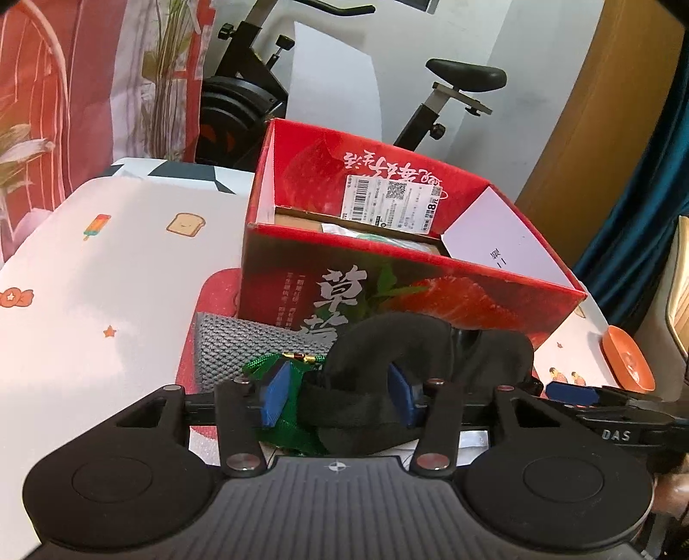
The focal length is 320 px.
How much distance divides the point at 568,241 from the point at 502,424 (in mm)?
972

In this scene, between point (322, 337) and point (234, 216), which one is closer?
point (322, 337)

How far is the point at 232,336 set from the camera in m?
0.193

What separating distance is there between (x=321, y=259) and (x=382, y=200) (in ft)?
0.823

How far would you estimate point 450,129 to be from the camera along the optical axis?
112.2 cm

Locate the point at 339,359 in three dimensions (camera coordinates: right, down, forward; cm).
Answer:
(0.0, 3.1, 14.9)

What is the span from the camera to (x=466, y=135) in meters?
1.062

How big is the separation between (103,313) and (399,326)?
245 mm

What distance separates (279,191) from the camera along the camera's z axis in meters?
0.376

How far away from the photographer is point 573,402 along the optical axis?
21.8cm

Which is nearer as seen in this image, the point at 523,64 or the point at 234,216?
the point at 234,216

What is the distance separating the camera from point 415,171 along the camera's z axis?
1.242 feet

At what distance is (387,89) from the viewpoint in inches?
39.49

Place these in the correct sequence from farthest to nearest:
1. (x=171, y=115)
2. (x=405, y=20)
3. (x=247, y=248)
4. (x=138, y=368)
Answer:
(x=405, y=20), (x=171, y=115), (x=138, y=368), (x=247, y=248)

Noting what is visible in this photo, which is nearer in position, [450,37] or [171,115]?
[171,115]

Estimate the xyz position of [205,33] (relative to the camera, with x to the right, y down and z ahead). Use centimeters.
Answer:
(-31.4, -60.5, 52.3)

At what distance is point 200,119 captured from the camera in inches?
30.85

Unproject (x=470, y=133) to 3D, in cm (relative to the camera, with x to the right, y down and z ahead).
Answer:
(49.1, -59.4, 103.6)

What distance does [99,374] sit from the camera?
191 mm

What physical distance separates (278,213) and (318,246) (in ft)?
0.808

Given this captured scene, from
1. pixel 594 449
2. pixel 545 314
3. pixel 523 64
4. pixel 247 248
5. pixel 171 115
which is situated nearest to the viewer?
pixel 594 449

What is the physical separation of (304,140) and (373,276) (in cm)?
22.4

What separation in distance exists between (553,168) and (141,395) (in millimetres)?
883
